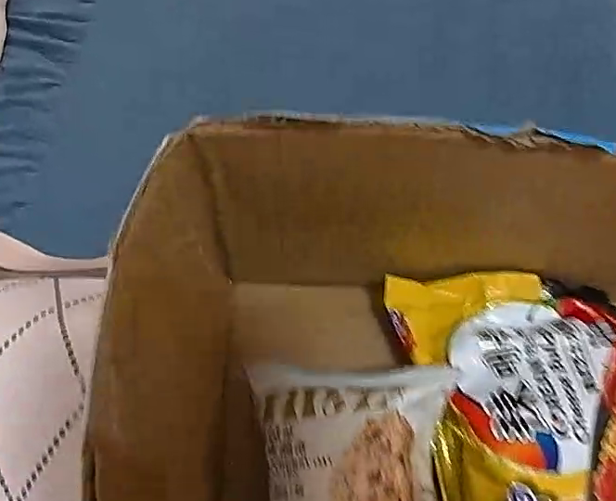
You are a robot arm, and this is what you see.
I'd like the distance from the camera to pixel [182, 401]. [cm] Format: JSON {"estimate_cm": 18.1}
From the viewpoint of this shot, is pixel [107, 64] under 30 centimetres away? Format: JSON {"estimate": false}
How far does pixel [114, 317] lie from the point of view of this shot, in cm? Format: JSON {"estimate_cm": 13.7}
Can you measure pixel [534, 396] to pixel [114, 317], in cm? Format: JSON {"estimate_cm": 15.0}
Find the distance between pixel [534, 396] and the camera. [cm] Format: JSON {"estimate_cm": 19.7}
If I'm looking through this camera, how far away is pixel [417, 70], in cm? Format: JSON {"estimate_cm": 74.7}
